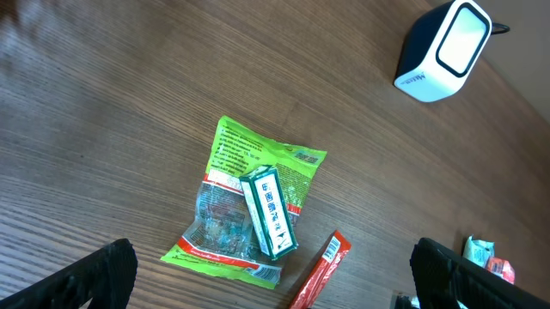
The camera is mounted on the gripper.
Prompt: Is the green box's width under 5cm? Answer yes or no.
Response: yes

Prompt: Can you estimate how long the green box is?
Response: approximately 9.7cm

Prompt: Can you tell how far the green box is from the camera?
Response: approximately 28.4cm

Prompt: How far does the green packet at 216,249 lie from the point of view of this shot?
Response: approximately 28.2cm

